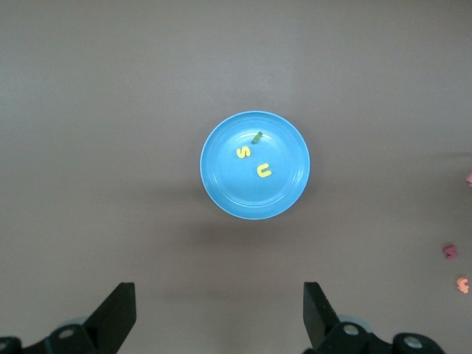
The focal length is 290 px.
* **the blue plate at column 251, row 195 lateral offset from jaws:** 0.04 m to the right
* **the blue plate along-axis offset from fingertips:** 0.38 m
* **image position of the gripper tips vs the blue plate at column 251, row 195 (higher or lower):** lower
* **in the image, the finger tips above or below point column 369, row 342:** above
